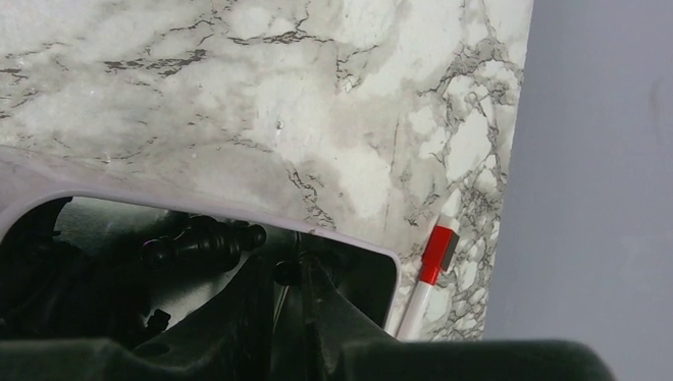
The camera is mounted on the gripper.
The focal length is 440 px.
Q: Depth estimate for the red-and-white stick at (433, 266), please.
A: ~0.257 metres
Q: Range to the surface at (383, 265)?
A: ~0.152 metres
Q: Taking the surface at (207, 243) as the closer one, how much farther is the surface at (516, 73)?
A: ~0.186 metres
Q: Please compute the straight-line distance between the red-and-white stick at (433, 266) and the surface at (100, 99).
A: ~0.199 metres
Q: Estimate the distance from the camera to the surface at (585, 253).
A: ~0.339 metres
